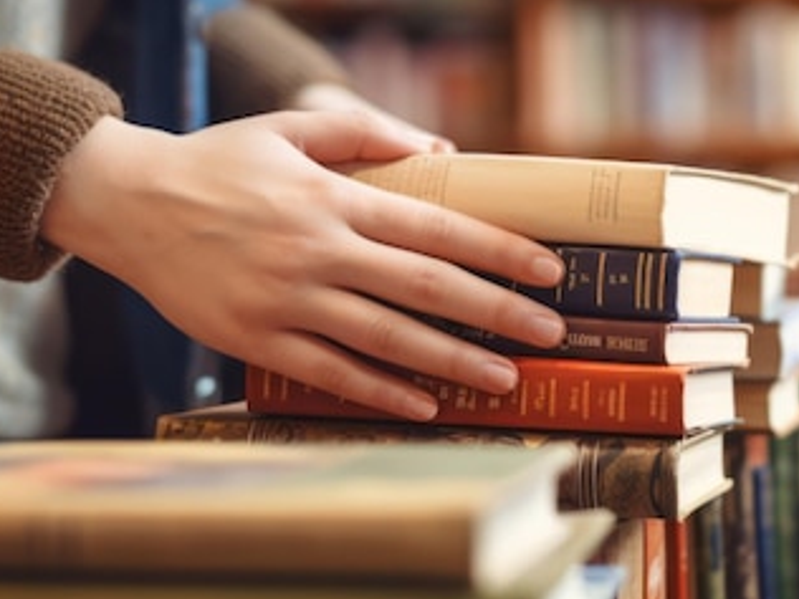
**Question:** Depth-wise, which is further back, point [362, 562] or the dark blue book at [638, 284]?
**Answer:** The dark blue book at [638, 284].

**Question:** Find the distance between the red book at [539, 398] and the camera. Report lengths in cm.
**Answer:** About 77.5 cm.

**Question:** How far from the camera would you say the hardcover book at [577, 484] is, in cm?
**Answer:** About 75.0 cm.

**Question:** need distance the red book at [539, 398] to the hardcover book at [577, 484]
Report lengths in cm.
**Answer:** About 4.0 cm.

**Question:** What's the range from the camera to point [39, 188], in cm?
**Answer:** About 75.8 cm.

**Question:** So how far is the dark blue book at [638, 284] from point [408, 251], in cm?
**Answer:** About 8.3 cm.

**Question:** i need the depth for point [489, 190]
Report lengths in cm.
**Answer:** About 78.5 cm.

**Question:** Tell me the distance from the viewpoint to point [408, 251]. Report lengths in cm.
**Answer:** About 77.3 cm.

